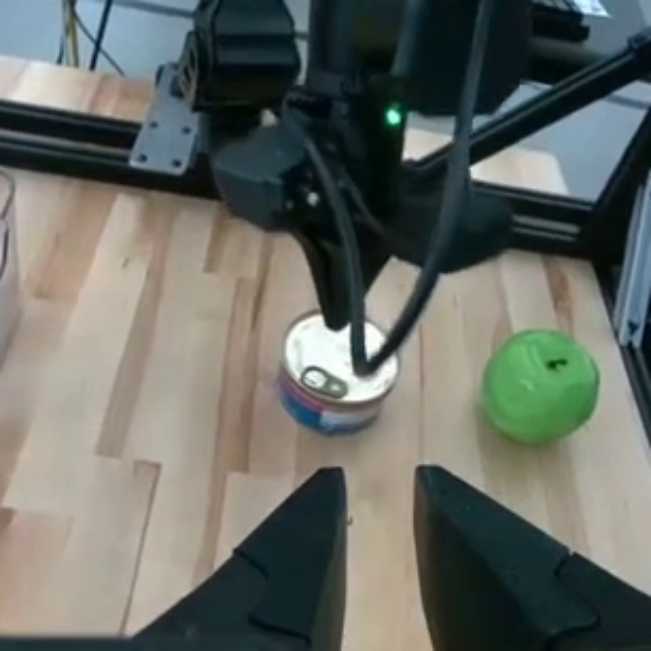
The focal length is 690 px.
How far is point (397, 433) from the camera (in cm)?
49.7
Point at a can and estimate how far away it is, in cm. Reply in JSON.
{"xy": [333, 380], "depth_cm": 46.4}
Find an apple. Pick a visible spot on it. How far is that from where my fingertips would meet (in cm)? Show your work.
Where the fingertips would meet: at (385, 491), depth ~ 11.0 cm
Apple: at (541, 386), depth ~ 46.3 cm
Forward = object depth - fingertip depth = 46.3 - 11.0 = 35.3 cm
Right of the fingertips ~ 13.8 cm
Down from the fingertips ~ -0.8 cm
Distance = sqrt(forward**2 + right**2 + down**2) = sqrt(35.3**2 + 13.8**2 + (-0.8)**2) = 37.9 cm
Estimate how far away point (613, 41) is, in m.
0.83
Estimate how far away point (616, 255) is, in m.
0.65
